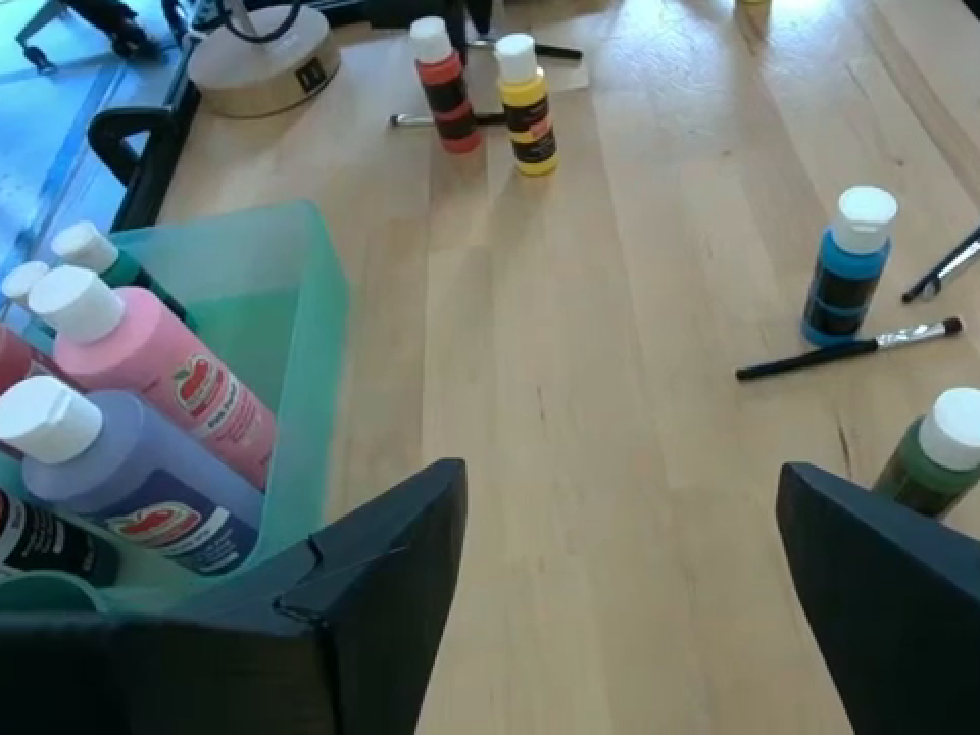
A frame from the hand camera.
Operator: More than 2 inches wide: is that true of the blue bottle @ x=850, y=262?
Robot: no
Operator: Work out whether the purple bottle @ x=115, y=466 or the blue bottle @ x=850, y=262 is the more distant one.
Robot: the blue bottle
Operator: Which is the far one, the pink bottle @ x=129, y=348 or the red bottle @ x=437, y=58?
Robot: the red bottle
